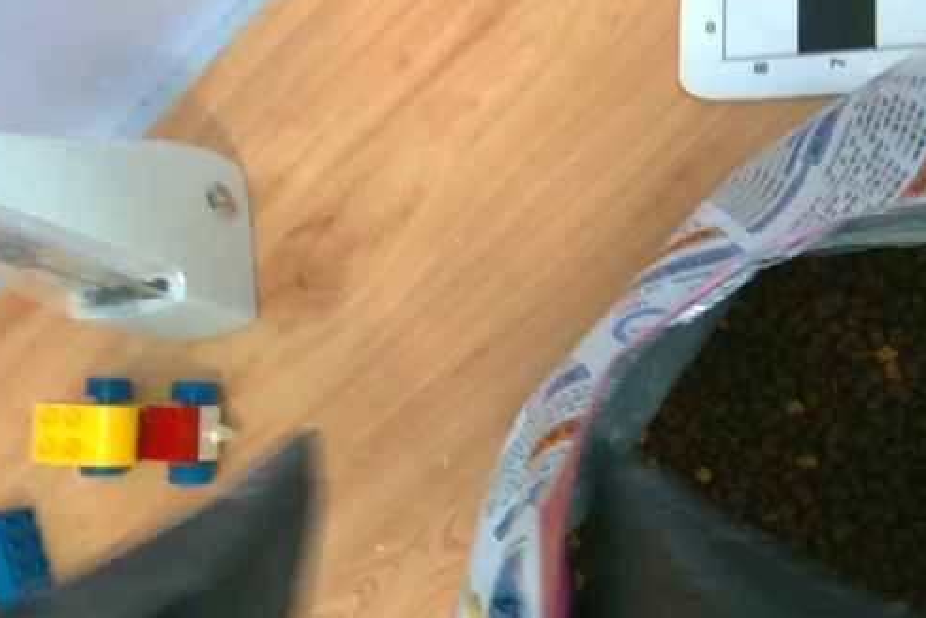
The TCP must translate sideways to align with the yellow-red-blue block at <85, 433>, by 19.8 centimetres left.
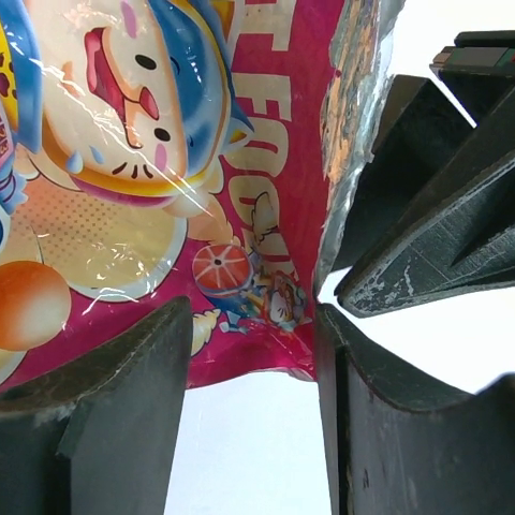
The TCP must translate sideways to align with the cat food bag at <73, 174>, by 5.2 centimetres left.
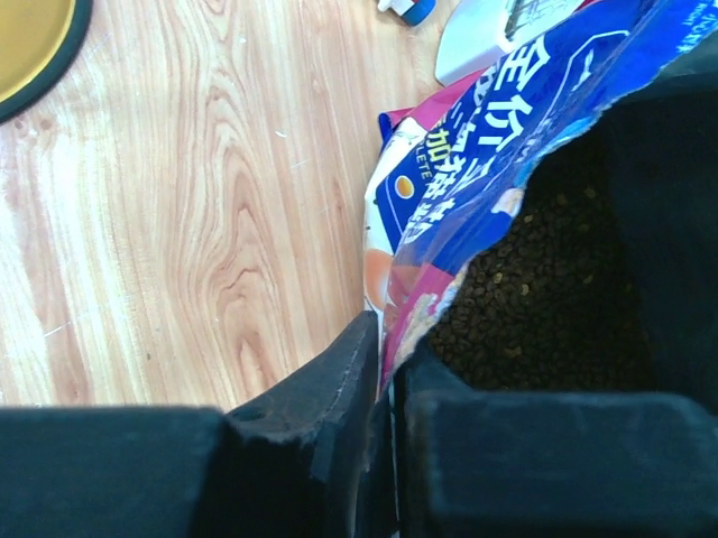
The TCP must translate sideways to align with the yellow feeder, by 18.9 centimetres left.
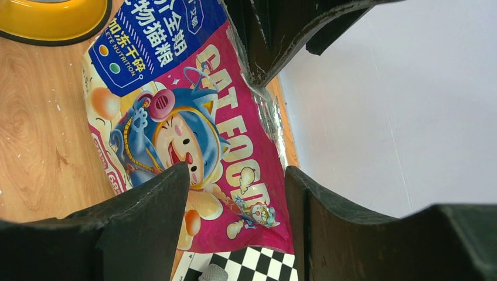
The TCP must translate sideways to align with the yellow double-bowl feeder, by 27.4 centimetres left.
